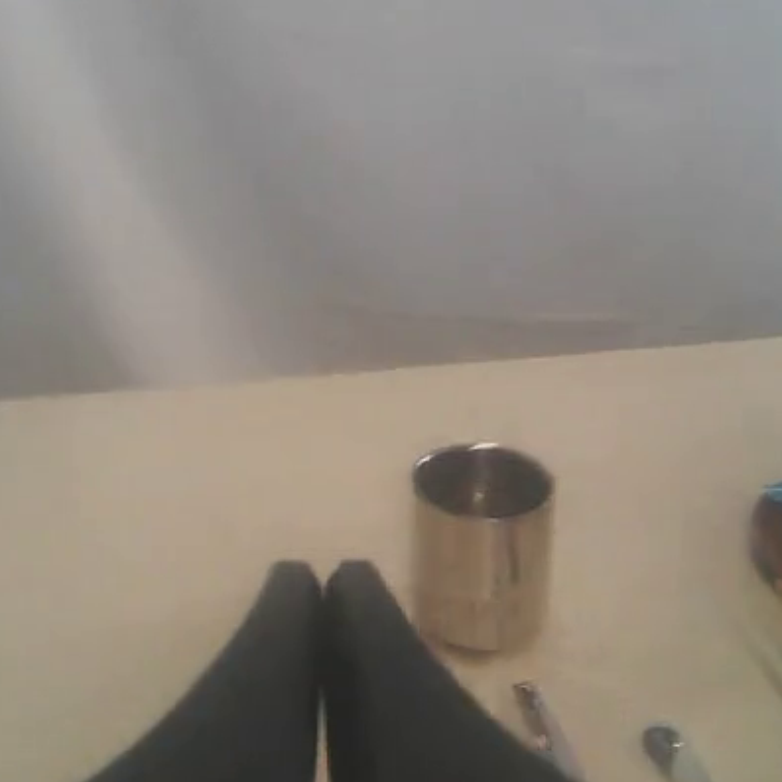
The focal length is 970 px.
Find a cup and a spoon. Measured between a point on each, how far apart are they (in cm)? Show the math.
Cup: at (483, 495), depth ≈ 47.6 cm
Spoon: at (680, 765), depth ≈ 39.5 cm
Offset across the image ≈ 11.9 cm
Depth offset = 47.6 − 39.5 = 8.1 cm
Total distance = √(offset across the image² + depth offset²) = √(11.9² + 8.1²) = 14.4 cm
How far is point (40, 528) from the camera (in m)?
0.564
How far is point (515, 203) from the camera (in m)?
0.935
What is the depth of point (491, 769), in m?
0.071
